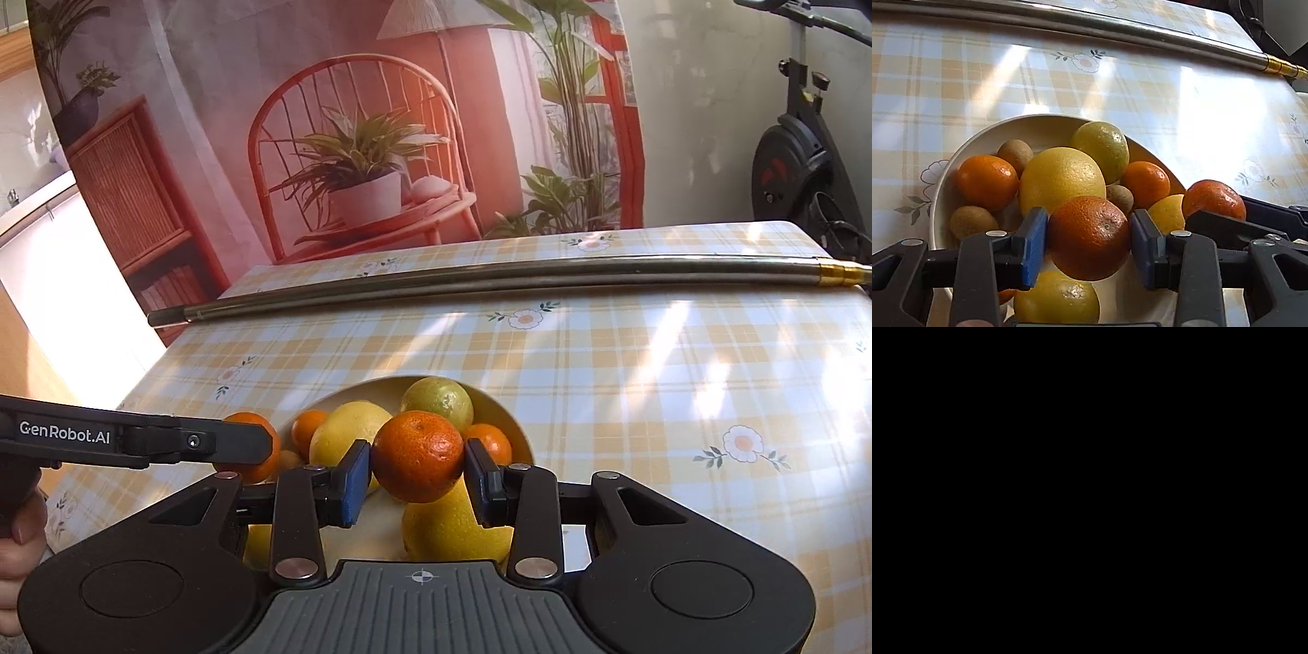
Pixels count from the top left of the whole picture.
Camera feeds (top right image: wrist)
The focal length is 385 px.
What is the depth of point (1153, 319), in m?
0.229
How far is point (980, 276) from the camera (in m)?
0.079
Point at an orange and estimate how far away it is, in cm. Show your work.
Pixel: (1090, 237)
Opposite edges: (1088, 195), (1088, 281)
Span in pixels = 281 - 195 = 86 px
Physical span ~ 3.2 cm
Depth = focal length * physical span / span in pixels = 385 * 3.2 / 86 = 14.3 cm
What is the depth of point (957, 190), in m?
0.228
